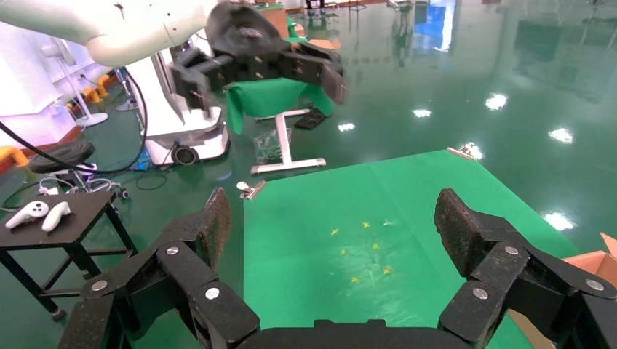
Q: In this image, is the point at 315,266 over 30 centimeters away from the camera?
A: Yes.
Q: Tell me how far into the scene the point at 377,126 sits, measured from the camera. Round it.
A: 102 centimeters.
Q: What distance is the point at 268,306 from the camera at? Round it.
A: 51 centimeters.
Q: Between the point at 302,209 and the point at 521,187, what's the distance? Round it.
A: 51 centimeters.
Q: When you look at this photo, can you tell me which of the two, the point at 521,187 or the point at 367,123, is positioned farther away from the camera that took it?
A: The point at 367,123.
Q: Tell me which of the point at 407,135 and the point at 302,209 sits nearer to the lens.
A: The point at 302,209.
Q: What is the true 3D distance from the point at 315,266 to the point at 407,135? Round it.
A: 57 centimeters.
